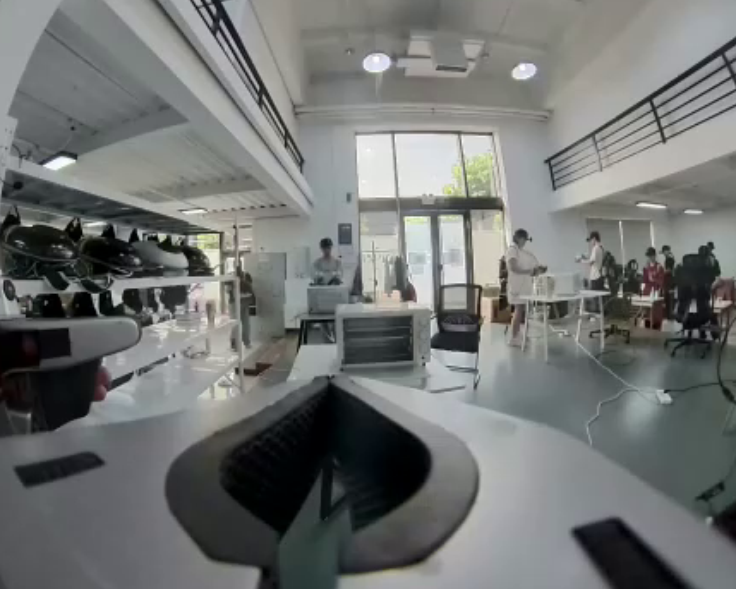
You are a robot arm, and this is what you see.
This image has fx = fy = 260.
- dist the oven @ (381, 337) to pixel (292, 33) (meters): 5.9
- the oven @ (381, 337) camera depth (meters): 1.2
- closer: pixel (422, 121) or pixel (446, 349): pixel (446, 349)
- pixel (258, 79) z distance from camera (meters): 2.5
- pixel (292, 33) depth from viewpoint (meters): 3.4
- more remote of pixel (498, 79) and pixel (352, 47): pixel (498, 79)
